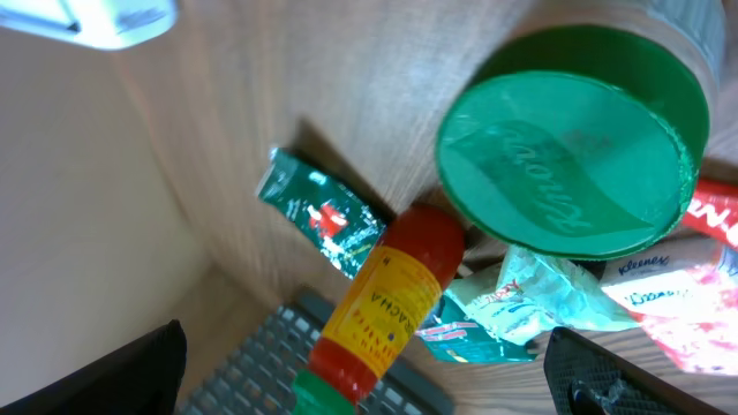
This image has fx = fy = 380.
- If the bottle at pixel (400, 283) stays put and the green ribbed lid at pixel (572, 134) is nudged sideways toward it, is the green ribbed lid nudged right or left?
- left
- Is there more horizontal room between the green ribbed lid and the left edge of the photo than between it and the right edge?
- yes
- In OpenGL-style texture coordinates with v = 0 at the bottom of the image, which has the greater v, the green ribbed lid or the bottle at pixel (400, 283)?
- the green ribbed lid
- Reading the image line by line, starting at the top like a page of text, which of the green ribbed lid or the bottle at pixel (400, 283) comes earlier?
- the green ribbed lid
